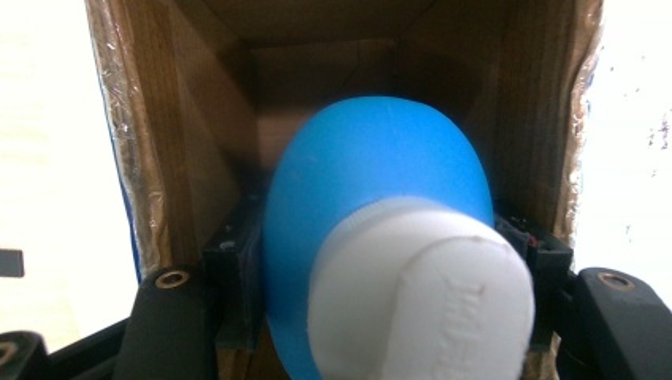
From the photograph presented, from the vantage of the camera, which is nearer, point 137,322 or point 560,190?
point 137,322

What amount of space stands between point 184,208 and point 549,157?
9.1 centimetres

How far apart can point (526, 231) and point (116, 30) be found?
93mm

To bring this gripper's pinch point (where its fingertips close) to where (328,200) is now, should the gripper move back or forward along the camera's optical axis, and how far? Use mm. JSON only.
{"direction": "back", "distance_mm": 44}

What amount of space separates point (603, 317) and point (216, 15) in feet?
0.500

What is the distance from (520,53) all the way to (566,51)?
0.057ft

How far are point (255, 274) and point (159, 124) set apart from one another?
0.042 metres

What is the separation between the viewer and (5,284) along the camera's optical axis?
0.257m

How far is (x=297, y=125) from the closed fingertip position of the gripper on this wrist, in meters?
0.133

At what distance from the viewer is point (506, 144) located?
90mm

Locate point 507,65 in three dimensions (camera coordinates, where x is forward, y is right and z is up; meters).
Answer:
(0.097, 0.049, 0.035)

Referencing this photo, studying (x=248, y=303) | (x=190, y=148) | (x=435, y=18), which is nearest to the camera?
(x=248, y=303)

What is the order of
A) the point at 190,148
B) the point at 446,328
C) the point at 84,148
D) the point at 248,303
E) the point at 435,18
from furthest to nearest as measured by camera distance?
1. the point at 84,148
2. the point at 435,18
3. the point at 190,148
4. the point at 248,303
5. the point at 446,328

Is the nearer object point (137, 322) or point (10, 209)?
point (137, 322)

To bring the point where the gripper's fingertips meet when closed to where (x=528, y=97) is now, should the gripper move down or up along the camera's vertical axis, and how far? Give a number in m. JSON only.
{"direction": "up", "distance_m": 0.032}

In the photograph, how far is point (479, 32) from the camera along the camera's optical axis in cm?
11.3

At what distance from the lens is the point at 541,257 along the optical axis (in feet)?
0.223

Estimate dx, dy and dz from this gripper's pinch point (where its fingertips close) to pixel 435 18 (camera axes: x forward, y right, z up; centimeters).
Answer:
(3.6, 3.3, 8.3)

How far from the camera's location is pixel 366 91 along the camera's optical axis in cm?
22.8

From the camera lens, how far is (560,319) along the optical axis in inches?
2.81

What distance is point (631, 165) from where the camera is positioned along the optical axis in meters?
0.252

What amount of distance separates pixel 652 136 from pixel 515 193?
0.839 feet

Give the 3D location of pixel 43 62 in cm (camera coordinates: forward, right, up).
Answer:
(22.3, -19.1, 8.4)

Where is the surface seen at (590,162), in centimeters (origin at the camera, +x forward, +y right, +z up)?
(24.9, 18.6, 2.1)

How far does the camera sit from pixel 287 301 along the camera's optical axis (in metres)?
0.076

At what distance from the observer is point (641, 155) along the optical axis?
0.251 m

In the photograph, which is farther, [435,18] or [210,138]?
[435,18]
